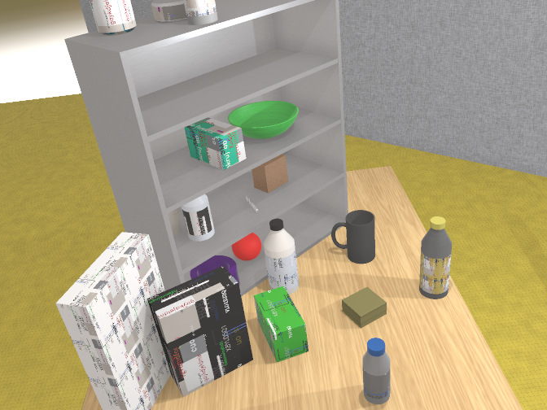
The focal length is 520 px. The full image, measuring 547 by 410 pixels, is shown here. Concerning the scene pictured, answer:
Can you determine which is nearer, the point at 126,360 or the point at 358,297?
the point at 126,360

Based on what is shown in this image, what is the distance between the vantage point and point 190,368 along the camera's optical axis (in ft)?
3.124

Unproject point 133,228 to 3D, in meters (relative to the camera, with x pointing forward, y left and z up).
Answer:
(1.120, 0.303, -0.050)

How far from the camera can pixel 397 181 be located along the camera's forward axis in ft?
5.132

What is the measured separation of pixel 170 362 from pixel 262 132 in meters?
0.516

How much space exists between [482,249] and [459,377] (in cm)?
169.3

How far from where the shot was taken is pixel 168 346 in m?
0.904

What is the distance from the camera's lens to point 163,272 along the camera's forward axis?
1104mm

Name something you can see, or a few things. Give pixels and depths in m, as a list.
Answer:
- bottle [435, 260]: 1.063 m
- box [216, 143]: 1.055 m

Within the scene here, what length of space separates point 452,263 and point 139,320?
186.5 cm

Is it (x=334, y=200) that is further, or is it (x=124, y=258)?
(x=334, y=200)

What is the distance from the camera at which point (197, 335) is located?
3.045 feet

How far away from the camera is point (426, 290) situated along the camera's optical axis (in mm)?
1117

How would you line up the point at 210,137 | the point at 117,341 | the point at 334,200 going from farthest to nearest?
the point at 334,200
the point at 210,137
the point at 117,341

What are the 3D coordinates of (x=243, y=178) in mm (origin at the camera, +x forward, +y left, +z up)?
(1356, 78, 69)

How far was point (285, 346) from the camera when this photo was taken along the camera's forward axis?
3.291 feet

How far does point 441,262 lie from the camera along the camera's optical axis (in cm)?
106.4

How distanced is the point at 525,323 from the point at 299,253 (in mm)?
1266
